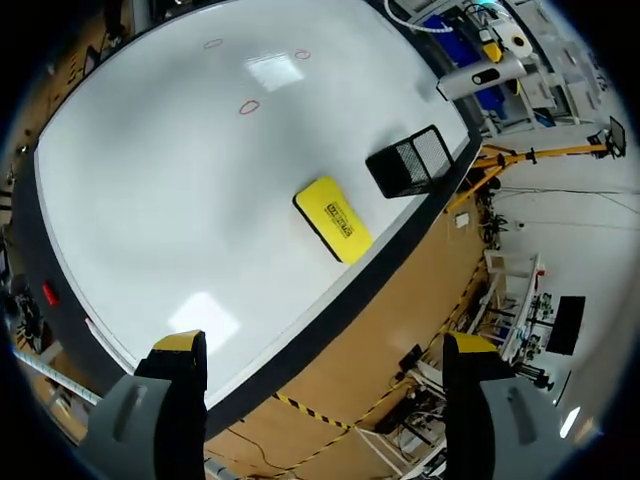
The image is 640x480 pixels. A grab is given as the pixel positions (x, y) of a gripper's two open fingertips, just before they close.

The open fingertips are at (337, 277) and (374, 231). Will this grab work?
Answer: No

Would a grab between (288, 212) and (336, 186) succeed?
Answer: Yes

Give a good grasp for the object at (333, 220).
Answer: [[313, 252], [356, 206]]

